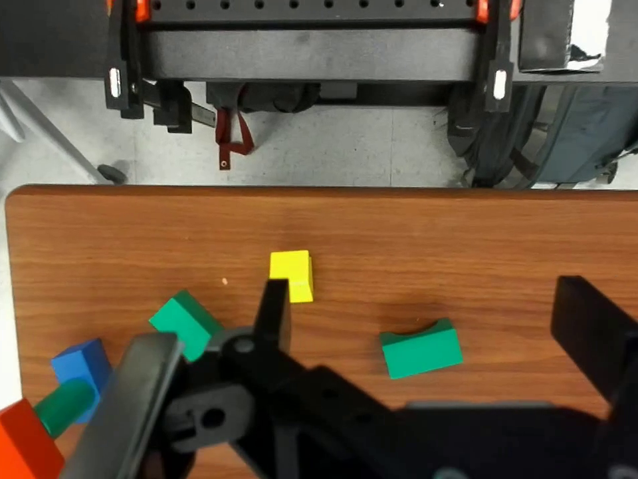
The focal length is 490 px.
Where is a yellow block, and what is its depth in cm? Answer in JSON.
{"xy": [290, 268], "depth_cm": 37.0}
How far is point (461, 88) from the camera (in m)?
0.379
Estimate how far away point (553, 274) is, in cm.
39.8
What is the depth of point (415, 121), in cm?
108.3
